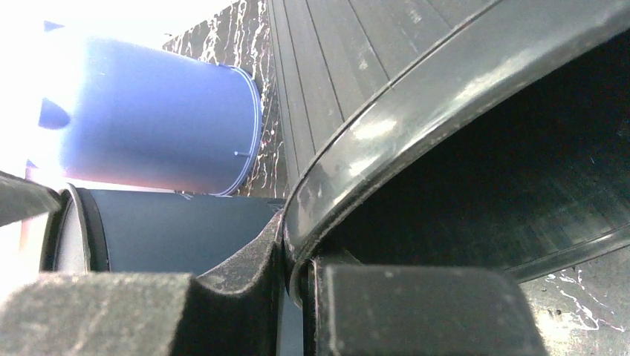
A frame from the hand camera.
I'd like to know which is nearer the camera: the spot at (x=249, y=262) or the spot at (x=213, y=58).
the spot at (x=249, y=262)
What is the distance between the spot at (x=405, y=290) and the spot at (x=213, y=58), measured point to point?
about 701 millimetres
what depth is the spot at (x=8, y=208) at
about 218 millimetres
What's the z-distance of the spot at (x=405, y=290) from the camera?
about 33 millimetres
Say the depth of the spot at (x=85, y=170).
about 410 millimetres
